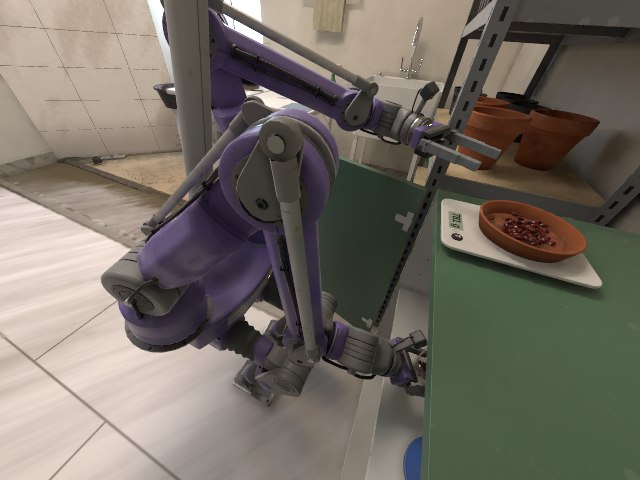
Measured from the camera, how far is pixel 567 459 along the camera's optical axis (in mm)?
199

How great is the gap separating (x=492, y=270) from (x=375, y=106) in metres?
0.41

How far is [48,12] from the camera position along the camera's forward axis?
174.4 centimetres

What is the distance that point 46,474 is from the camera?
714 mm

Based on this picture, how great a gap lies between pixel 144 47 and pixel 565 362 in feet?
10.23

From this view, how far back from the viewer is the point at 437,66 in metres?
1.82

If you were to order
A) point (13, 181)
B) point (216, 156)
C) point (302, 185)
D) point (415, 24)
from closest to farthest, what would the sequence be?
1. point (302, 185)
2. point (216, 156)
3. point (415, 24)
4. point (13, 181)

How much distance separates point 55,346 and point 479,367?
1.52m

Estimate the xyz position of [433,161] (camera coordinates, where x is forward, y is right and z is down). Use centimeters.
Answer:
(65.1, 31.4, -21.7)

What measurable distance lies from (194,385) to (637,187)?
1.42 m

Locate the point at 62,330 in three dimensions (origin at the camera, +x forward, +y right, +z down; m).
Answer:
(1.047, -1.146, 0.403)

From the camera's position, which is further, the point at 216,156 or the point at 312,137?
the point at 216,156

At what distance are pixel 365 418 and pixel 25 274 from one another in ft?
6.04

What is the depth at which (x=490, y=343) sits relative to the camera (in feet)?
0.90

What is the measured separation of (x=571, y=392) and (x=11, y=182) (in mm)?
3336

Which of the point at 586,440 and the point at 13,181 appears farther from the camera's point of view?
the point at 13,181

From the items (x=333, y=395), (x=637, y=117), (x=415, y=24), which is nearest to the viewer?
(x=637, y=117)

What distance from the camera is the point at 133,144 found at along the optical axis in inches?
95.64

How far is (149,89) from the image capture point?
7.298 ft

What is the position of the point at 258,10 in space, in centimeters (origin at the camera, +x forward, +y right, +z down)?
(210.4, -55.0, -205.3)

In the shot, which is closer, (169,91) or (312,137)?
(312,137)

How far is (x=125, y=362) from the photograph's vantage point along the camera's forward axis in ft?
3.16

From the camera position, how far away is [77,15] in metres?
1.80
